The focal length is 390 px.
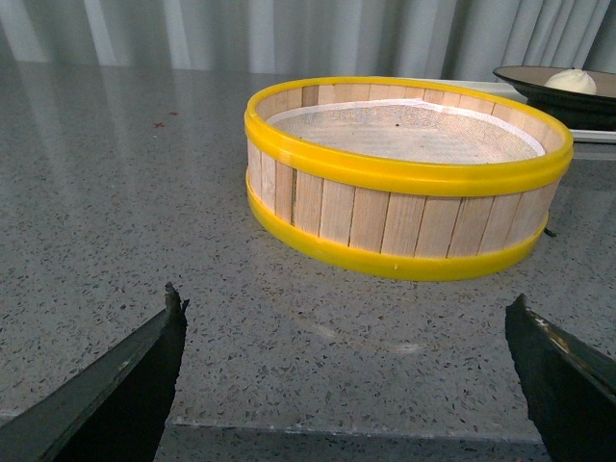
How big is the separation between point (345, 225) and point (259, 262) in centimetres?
5.5

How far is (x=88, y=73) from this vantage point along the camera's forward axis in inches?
26.55

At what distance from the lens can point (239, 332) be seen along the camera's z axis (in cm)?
17.6

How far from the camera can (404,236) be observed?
0.657ft

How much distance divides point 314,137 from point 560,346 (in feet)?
0.914

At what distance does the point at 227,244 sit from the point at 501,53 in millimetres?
699

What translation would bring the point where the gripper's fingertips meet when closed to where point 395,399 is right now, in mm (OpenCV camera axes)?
(25, 43, 49)

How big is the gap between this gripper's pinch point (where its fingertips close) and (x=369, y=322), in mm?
89

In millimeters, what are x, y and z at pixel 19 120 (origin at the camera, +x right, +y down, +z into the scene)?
(-322, -130, 426)

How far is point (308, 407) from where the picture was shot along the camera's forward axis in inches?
5.75

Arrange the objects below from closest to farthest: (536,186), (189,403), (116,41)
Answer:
(189,403) → (536,186) → (116,41)

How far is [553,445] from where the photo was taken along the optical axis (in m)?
0.083

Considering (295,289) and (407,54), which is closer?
(295,289)

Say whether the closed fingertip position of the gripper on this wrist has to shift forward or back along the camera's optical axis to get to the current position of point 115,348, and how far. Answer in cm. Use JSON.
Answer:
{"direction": "back", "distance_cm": 2.3}

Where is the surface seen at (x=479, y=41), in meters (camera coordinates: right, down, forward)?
(0.313, -0.354, 0.692)

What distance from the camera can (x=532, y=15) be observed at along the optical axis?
0.655 m

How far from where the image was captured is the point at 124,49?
703mm

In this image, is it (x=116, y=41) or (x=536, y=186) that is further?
(x=116, y=41)

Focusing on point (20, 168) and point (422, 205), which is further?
point (20, 168)

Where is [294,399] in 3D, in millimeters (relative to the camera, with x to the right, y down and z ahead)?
(-5, 63, 149)

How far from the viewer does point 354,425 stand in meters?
0.141

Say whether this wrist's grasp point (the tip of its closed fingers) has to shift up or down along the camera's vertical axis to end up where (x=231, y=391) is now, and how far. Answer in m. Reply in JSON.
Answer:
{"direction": "down", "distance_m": 0.039}

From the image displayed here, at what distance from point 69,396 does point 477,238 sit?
192 millimetres

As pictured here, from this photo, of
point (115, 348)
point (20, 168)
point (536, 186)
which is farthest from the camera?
point (20, 168)

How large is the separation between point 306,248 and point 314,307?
0.044m

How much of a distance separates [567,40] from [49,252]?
84.7 cm

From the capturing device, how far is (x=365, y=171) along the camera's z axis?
187mm
